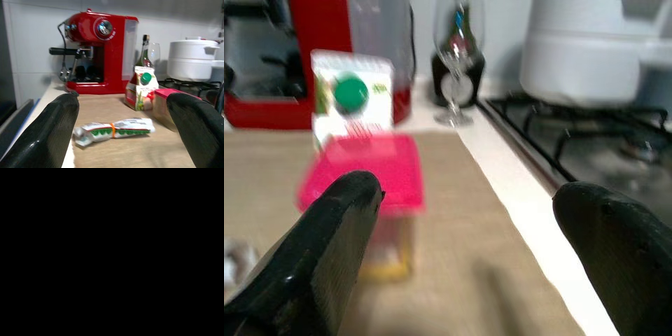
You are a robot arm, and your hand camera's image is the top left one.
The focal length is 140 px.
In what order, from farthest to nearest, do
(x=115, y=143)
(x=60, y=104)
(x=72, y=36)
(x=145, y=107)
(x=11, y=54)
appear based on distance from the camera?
(x=11, y=54) > (x=72, y=36) > (x=145, y=107) > (x=115, y=143) > (x=60, y=104)

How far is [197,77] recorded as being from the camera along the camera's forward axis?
594 millimetres

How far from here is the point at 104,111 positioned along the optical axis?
371mm

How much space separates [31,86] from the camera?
2.122ft

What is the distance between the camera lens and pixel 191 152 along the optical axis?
7.7 cm

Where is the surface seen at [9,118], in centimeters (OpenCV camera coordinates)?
(-34.2, 10.9, 46.9)

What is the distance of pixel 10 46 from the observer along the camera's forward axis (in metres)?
0.59

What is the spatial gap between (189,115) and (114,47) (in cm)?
44.5

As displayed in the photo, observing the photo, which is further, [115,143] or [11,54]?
[11,54]

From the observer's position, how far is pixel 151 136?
0.27 meters

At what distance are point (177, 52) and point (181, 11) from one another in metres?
0.35

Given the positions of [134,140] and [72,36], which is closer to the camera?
[134,140]

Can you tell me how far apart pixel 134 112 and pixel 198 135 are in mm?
310

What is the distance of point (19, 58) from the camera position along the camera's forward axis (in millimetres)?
614

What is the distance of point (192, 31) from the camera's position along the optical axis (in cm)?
85.9

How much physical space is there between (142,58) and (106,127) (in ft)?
1.62

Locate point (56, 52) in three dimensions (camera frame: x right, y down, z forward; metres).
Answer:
(-0.208, -0.121, 0.527)

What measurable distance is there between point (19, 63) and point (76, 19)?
35.5 centimetres

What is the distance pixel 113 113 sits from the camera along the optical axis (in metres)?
0.36

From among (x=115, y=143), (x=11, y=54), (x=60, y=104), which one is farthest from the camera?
(x=11, y=54)

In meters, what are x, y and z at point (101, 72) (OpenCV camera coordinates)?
(-0.043, -0.048, 0.538)

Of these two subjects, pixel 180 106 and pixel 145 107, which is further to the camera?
pixel 145 107

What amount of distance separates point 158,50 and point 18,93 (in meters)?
0.64
